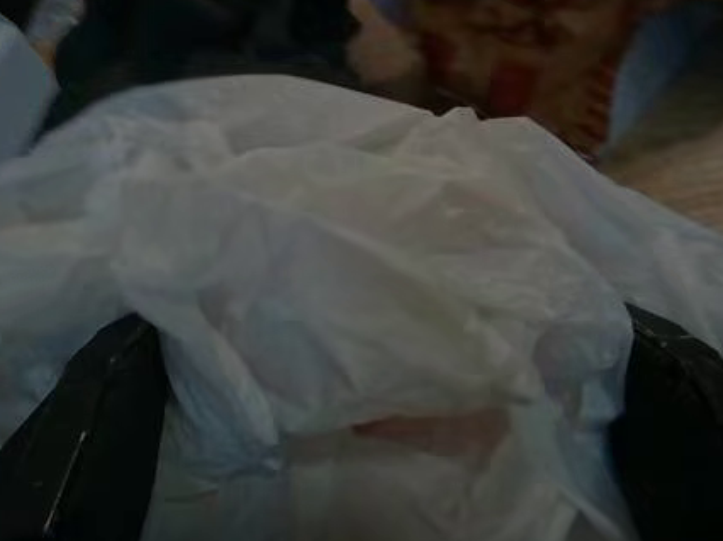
Q: The white plastic bag seen at (345, 239) is how far from the camera?
A: around 0.087 m
Q: The point at (190, 513) is how far from the camera?
A: around 0.094 m
Q: The point at (386, 39) is how far from the camera?
A: around 0.258 m
